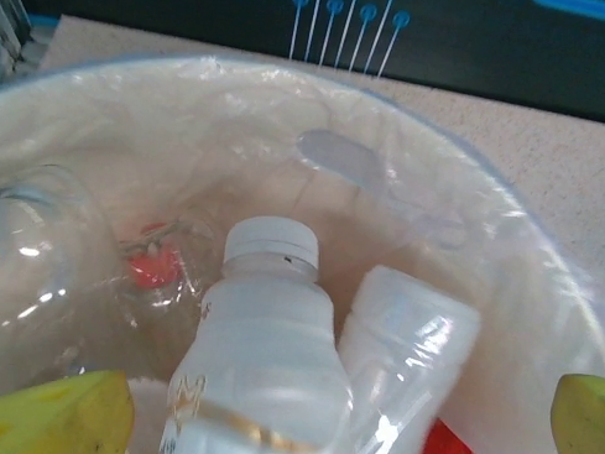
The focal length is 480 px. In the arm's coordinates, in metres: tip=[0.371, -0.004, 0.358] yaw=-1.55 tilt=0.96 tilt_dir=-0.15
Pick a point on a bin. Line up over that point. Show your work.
Bin: at (470, 173)
Going straight down, the gripper lands at: (293, 424)
Error right in the image ≈ 0.063 m
Error up in the image ≈ 0.091 m
Image right, in the arm's axes = (cos(yaw), sin(yaw)) = (cos(-1.55), sin(-1.55)) = (0.021, -1.000)
Image up, in the arm's axes = (-sin(yaw), cos(yaw)) = (1.000, 0.021)
Move = error right × image right + error up × image up = 0.063 × (0.021, -1.000) + 0.091 × (1.000, 0.021) = (0.092, -0.061) m
New position = tip + move = (0.371, -0.004) + (0.092, -0.061) = (0.463, -0.065) m
Length of the move = √(0.092² + (-0.061)²) = 0.110 m
Lined up already (within 0.02 m)? 0.110 ≥ 0.02, so no
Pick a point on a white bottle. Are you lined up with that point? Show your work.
White bottle: at (266, 359)
Going straight down, the gripper lands at: (293, 424)
Error right in the image ≈ -0.010 m
Error up in the image ≈ 0.020 m
Image right, in the arm's axes = (cos(yaw), sin(yaw)) = (cos(-1.55), sin(-1.55)) = (0.021, -1.000)
Image up, in the arm's axes = (-sin(yaw), cos(yaw)) = (1.000, 0.021)
Move = error right × image right + error up × image up = -0.010 × (0.021, -1.000) + 0.020 × (1.000, 0.021) = (0.020, 0.010) m
New position = tip + move = (0.371, -0.004) + (0.020, 0.010) = (0.391, 0.006) m
Length of the move = √(0.020² + 0.010²) = 0.022 m
Lined up (within 0.02 m)? 0.022 ≥ 0.02, so no
